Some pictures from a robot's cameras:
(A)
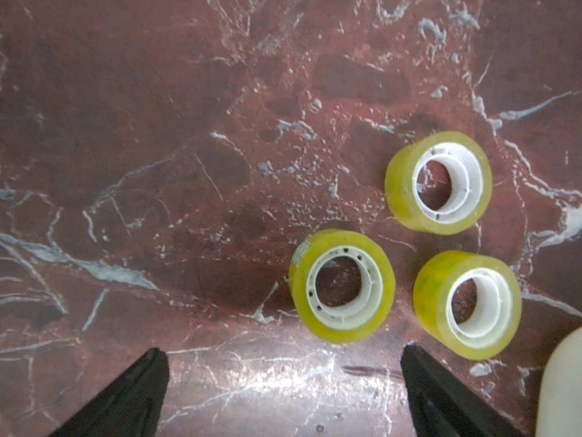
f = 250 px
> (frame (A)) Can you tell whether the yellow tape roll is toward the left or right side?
right
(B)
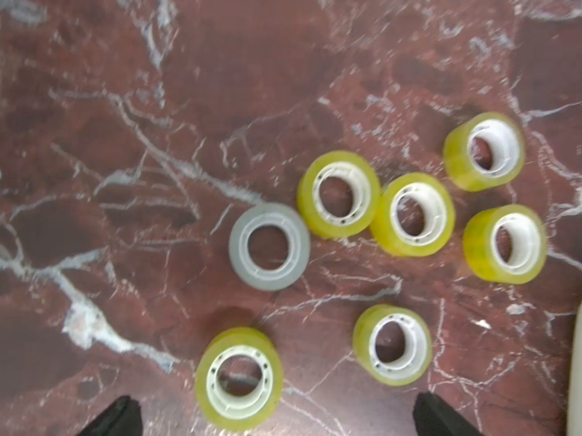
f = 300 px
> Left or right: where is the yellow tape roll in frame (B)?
right
